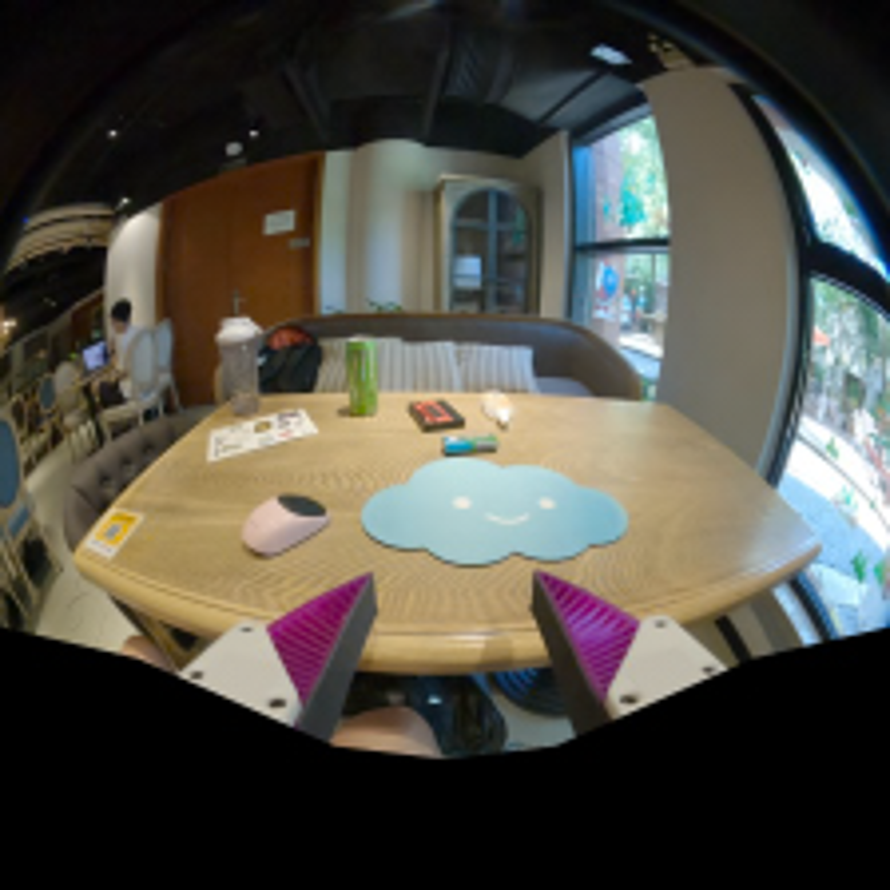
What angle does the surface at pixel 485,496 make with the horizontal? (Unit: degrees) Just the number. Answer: 1
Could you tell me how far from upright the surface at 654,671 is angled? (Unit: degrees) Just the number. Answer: 63
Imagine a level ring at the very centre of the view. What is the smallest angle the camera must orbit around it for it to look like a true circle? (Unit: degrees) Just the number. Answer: 63
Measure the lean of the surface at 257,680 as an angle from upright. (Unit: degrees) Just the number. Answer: 65
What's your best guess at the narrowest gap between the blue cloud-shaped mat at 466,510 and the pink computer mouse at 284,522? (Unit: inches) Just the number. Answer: 1.5
